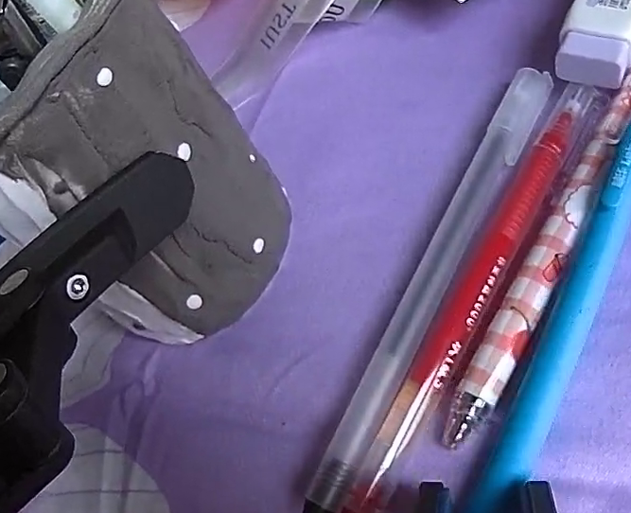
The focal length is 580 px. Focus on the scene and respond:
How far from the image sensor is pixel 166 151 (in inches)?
5.23

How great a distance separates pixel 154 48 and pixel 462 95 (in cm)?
10.6

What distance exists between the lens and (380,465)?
130 millimetres

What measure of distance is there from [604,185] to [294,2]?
0.141m

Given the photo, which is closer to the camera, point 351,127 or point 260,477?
point 260,477

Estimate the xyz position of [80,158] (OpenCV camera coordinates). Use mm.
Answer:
(-52, -22, 119)

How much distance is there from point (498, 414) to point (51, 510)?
0.510ft

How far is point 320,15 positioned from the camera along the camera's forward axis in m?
0.219

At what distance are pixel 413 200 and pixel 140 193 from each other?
0.082 metres

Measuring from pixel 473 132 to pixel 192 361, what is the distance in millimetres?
111

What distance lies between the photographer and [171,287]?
0.516 feet

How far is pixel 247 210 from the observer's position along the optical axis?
0.162 metres

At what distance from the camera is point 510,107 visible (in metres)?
0.170

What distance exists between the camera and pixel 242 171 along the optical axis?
158 millimetres

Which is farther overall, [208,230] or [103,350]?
[103,350]

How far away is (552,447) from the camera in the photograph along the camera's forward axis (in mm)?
118

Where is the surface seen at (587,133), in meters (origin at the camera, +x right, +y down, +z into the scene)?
(0.075, -0.037, 0.151)

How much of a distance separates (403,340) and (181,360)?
0.240 ft

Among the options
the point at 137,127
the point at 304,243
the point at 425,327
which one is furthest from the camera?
the point at 304,243

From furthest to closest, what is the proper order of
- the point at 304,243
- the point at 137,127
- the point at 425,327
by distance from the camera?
1. the point at 304,243
2. the point at 425,327
3. the point at 137,127

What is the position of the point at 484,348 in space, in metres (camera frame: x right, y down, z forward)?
(0.039, 0.021, 0.130)

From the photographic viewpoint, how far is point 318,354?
0.158m

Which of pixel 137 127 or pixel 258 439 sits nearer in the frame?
pixel 137 127
